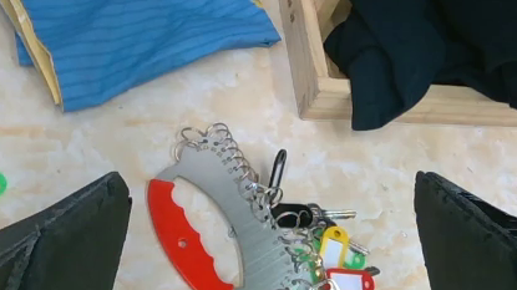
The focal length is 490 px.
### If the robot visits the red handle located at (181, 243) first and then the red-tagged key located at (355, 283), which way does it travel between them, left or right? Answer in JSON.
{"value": "right"}

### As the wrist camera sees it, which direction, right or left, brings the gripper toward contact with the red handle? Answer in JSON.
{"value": "left"}

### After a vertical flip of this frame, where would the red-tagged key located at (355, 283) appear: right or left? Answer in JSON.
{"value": "right"}

